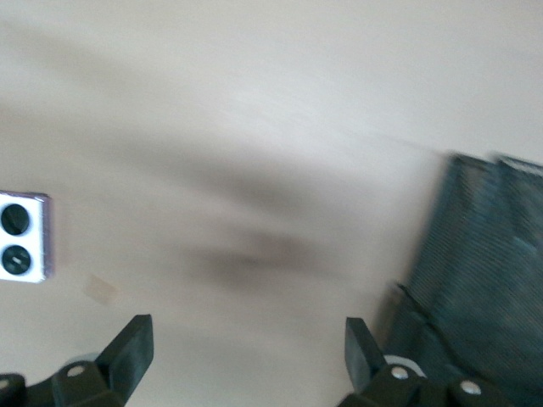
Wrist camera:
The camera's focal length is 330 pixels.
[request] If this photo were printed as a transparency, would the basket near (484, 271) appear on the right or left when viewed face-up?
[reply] Right
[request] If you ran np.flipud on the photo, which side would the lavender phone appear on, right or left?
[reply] Left
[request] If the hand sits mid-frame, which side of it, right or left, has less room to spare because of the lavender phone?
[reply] Left
